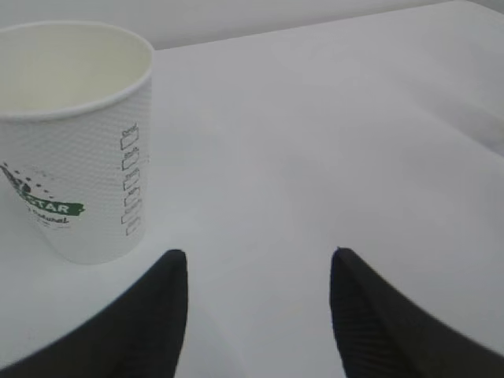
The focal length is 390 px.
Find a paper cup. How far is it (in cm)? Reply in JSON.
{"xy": [79, 141], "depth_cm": 15.9}
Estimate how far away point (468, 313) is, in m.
0.226
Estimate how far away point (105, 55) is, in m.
0.205
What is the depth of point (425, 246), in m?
0.260
